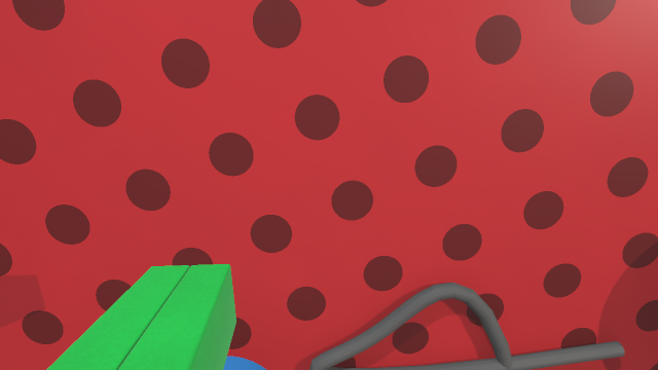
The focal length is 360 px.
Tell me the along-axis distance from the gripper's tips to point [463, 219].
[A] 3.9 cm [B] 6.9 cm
B
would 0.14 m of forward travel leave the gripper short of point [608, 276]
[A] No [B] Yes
A
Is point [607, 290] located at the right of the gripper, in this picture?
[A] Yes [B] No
A
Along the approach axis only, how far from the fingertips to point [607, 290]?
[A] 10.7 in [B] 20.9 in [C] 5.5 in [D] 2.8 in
D
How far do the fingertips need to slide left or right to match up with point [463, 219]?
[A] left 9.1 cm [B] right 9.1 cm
B
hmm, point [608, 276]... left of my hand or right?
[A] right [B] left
A
